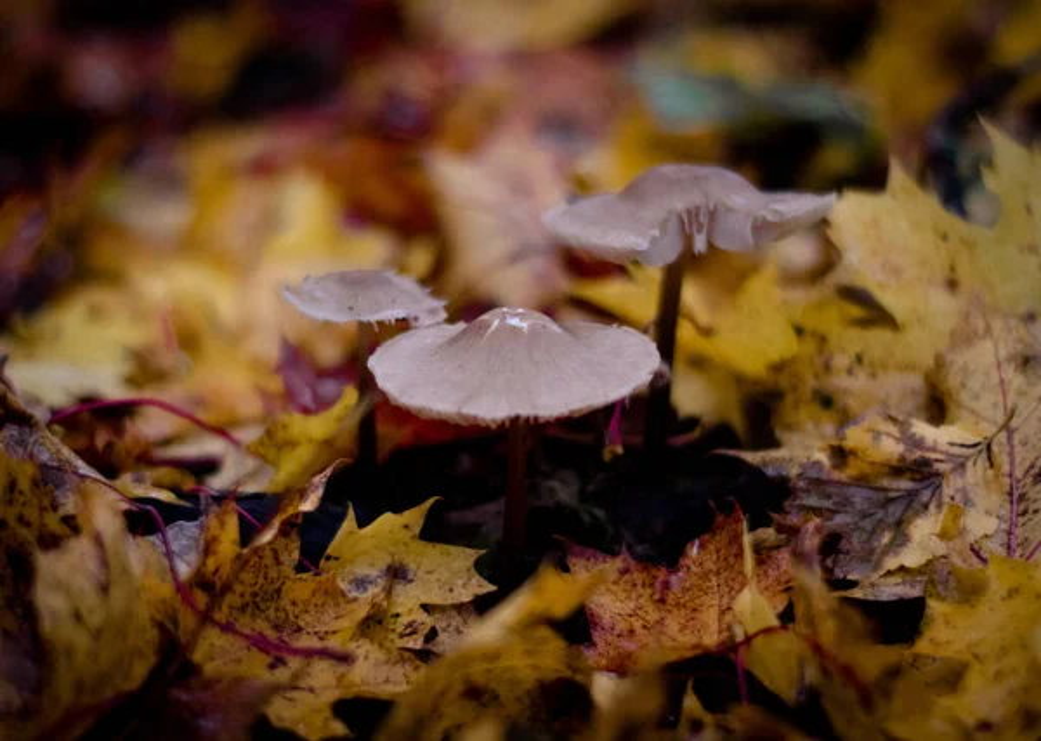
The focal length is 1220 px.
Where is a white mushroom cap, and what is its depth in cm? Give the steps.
Position in the image: (512, 368)
Endpoints: (373, 375), (658, 361)
Apparent size = sqrt((658 - 373)^2 + (375 - 361)^2) = 285 px
Actual size: about 3.8 cm
Depth = focal length * actual size / apparent size = 1220 * 3.8 / 285 = 16.3 cm
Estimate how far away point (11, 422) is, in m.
0.185
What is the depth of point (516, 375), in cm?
16.2
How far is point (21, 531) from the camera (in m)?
0.163
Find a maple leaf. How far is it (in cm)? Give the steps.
Position in the image: (890, 493)
Endpoints: (738, 455), (1001, 500)
Apparent size = sqrt((1001 - 738)^2 + (500 - 455)^2) = 267 px
Actual size: about 4.0 cm
Depth = focal length * actual size / apparent size = 1220 * 4.0 / 267 = 18.3 cm
